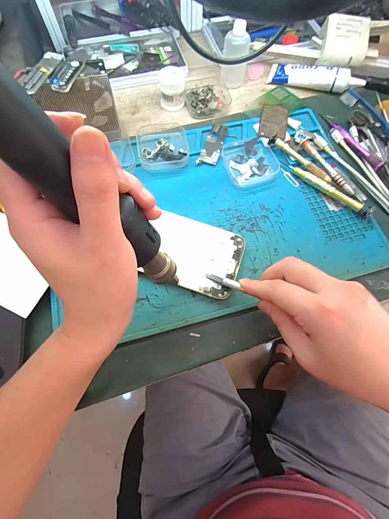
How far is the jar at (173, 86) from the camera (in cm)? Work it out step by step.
Endpoints: (170, 65), (173, 112)
Actual span ≈ 6.5 cm
Span in pixels = √((173 − 170)² + (112 − 65)²) = 47 px
Focal length ≈ 260 px
Distance from the camera = focal length × actual span / span in pixels = 260 × 6.5 / 47 = 36.0 cm
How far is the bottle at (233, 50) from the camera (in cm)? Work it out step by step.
Endpoints: (240, 19), (230, 89)
Actual span ≈ 10.1 cm
Span in pixels = √((240 − 230)² + (89 − 19)²) = 71 px
Distance from the camera = focal length × actual span / span in pixels = 260 × 10.1 / 71 = 37.0 cm
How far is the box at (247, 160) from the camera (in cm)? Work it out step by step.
Endpoints: (226, 170), (274, 154)
Actual span ≈ 6.5 cm
Span in pixels = √((274 − 226)² + (170 − 154)²) = 51 px
Distance from the camera = focal length × actual span / span in pixels = 260 × 6.5 / 51 = 33.1 cm
